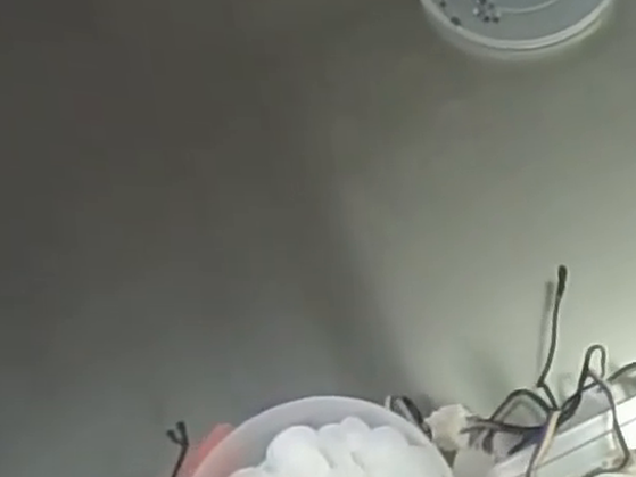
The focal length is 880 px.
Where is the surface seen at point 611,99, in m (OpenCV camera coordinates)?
(0.221, -0.107, 0.634)

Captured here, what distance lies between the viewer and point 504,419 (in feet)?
1.70

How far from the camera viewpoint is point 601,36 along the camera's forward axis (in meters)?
0.63

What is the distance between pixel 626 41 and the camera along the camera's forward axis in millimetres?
622

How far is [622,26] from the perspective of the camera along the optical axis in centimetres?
62.2

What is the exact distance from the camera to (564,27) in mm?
632

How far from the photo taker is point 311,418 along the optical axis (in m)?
0.32

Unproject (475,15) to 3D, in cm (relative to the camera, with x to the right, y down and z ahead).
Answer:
(11.8, -16.6, 64.4)

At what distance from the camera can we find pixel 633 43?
621 mm

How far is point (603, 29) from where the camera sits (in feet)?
2.05

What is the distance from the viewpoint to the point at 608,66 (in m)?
0.63

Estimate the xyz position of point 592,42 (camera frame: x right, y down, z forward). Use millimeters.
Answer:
(204, -148, 629)
